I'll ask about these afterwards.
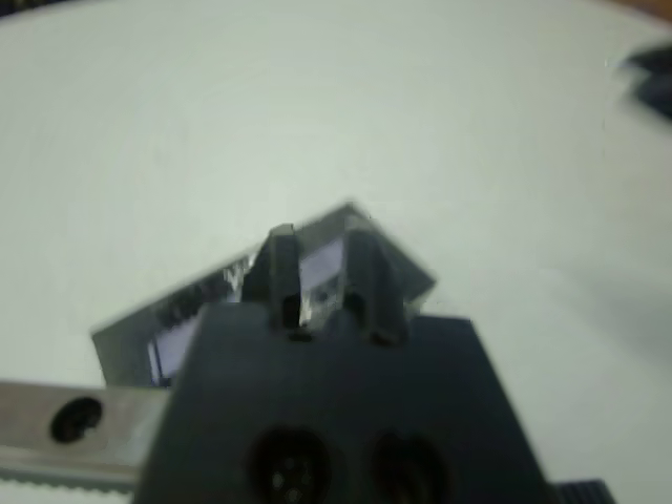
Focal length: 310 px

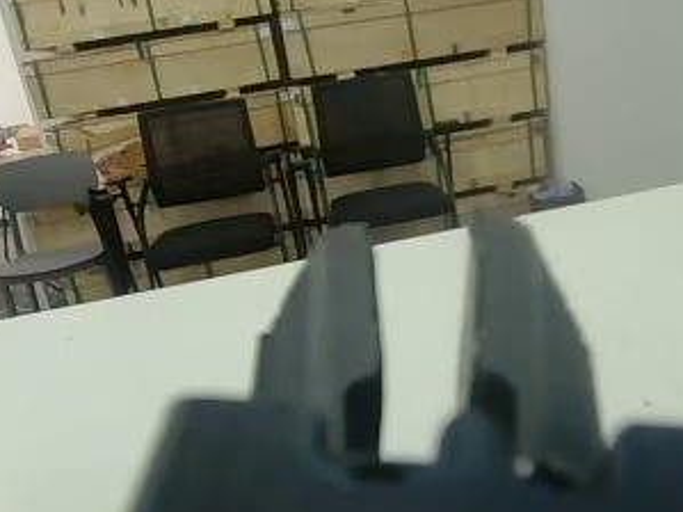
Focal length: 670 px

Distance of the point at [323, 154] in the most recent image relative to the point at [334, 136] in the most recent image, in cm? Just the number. 9.2
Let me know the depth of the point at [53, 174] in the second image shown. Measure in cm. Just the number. 228.1
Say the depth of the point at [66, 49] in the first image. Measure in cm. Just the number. 31.9
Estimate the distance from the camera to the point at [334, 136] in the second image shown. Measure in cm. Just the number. 278.6
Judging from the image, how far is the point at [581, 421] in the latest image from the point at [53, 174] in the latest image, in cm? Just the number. 241.9
